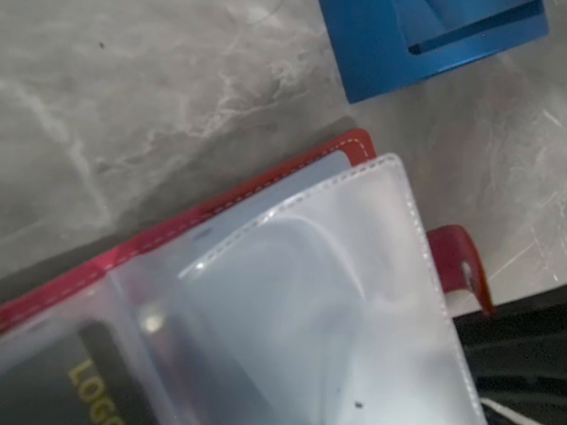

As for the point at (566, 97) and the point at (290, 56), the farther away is the point at (566, 97).
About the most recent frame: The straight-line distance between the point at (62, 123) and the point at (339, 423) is 82mm.
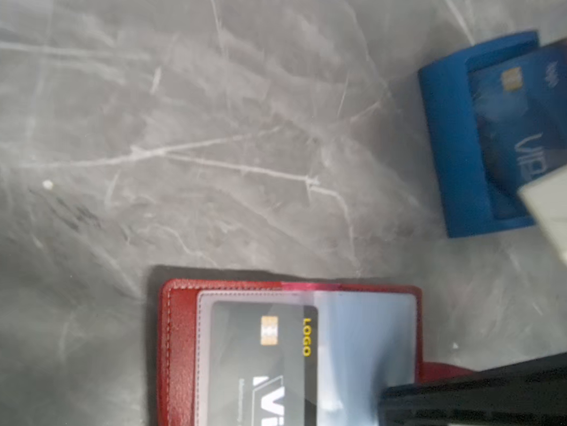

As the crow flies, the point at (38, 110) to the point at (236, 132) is 84mm.
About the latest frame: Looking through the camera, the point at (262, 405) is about 143mm away.
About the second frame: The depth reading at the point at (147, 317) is 125mm.
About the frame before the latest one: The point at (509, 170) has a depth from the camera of 189mm.
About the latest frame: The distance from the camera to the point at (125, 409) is 114mm.
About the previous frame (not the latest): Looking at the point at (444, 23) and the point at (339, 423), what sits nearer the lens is the point at (339, 423).
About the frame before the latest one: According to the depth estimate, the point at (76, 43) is 98mm from the camera.
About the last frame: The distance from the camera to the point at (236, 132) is 168mm.
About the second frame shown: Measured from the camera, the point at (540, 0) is 437mm away.
